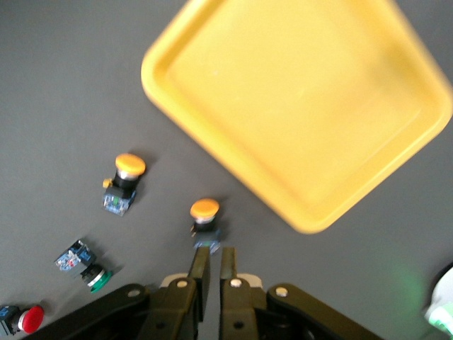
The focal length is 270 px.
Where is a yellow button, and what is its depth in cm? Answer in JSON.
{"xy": [129, 163], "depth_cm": 36.2}
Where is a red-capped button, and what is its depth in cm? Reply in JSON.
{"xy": [30, 320], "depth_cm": 43.7}
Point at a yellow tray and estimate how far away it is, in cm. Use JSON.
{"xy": [312, 95], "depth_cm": 36.3}
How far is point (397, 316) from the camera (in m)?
0.514
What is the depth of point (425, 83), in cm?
34.9
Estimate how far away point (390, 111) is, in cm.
37.7
